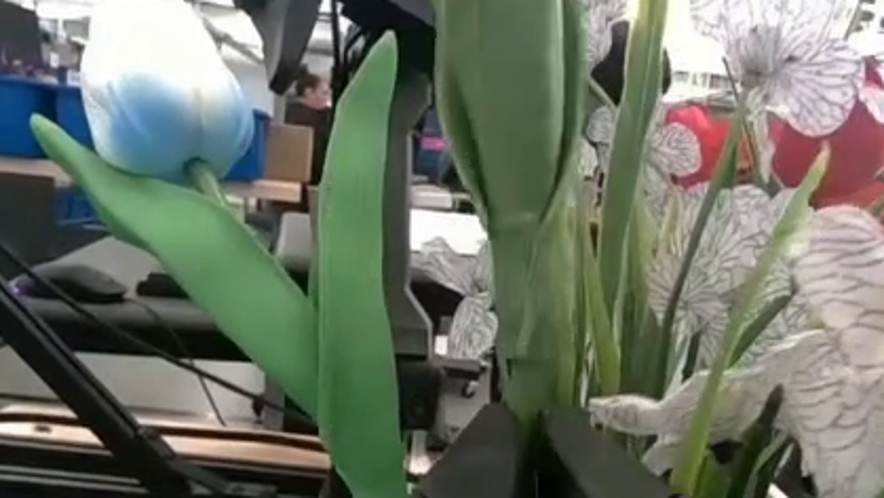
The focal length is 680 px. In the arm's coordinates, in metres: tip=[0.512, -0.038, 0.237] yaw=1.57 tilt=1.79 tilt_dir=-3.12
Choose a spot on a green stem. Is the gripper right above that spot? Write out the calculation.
Green stem: pixel (507, 254)
Spot straight below the gripper: (529, 434)
Gap right in the picture ~ -0.007 m
Gap up in the picture ~ 0.008 m
Picture right, in the arm's axes = (cos(yaw), sin(yaw)) = (cos(1.57), sin(1.57)) = (0.001, 1.000)
Picture up, in the arm's axes = (-sin(yaw), cos(yaw)) = (-1.000, 0.001)
Move = gap right * picture right + gap up * picture up = -0.007 * (0.001, 1.000) + 0.008 * (-1.000, 0.001) = (-0.008, -0.007) m
Target = tip + move = (0.512, -0.038) + (-0.008, -0.007) = (0.504, -0.045) m
Distance to move = sqrt((-0.008)**2 + (-0.007)**2) = 0.011 m
Lined up (within 0.02 m)? 0.011 < 0.02, so yes
